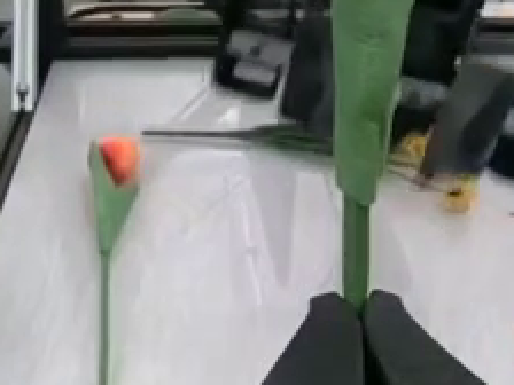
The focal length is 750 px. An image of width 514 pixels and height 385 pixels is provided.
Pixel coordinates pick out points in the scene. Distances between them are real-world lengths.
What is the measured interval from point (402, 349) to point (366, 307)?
1.5cm

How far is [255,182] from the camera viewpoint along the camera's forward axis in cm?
61.4

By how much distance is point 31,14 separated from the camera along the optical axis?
2.416ft

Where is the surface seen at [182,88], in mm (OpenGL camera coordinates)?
(-76, 106, -760)

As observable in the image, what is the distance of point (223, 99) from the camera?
736mm

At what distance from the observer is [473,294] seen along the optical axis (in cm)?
49.8

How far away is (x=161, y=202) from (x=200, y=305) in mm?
126

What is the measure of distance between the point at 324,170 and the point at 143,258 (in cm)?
18.2

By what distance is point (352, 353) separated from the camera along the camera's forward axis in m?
0.083

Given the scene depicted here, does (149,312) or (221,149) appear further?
(221,149)

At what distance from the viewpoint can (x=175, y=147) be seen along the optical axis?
659 mm

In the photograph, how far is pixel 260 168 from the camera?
2.070 ft

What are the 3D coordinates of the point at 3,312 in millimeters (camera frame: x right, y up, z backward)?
(-163, -78, -479)

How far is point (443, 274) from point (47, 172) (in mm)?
331

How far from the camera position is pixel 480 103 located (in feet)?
1.093

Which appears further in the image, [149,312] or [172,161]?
[172,161]

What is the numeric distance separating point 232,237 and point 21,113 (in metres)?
0.278

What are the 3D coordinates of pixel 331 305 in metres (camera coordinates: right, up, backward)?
(0.010, -0.015, -0.099)

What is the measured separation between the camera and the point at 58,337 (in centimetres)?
46.1

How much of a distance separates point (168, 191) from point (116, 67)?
25.3 cm
